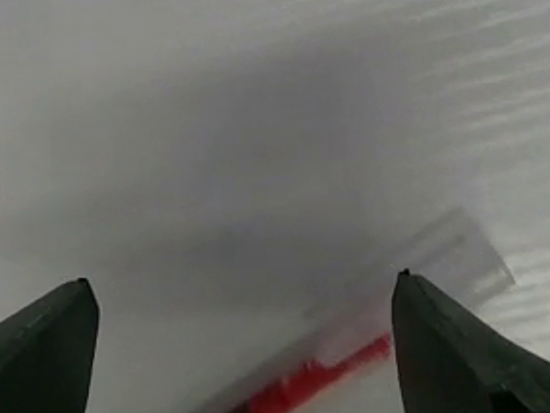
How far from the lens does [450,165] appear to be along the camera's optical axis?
154 millimetres

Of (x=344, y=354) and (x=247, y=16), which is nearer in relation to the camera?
(x=247, y=16)

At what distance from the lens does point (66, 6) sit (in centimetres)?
15.0

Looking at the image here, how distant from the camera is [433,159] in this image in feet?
0.506

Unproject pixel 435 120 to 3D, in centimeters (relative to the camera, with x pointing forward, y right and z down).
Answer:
(15.2, 3.2, -1.7)

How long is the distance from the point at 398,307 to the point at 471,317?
3.1 centimetres

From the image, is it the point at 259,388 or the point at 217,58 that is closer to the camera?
the point at 217,58

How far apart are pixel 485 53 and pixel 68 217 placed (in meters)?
0.092

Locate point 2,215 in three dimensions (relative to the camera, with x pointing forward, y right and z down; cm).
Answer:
(16.5, -5.9, 0.2)

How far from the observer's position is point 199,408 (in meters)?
0.175

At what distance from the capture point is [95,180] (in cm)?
16.1

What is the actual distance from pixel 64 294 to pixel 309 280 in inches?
2.10

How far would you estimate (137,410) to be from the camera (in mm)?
176

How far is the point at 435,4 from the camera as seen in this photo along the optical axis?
0.476ft

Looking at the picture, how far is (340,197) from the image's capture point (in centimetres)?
15.8

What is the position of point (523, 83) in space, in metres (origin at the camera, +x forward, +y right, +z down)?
(0.148, 0.049, -0.024)

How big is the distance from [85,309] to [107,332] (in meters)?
0.031

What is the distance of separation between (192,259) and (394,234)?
0.043m

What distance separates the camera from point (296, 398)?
0.559ft

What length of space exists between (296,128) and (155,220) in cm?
3.6
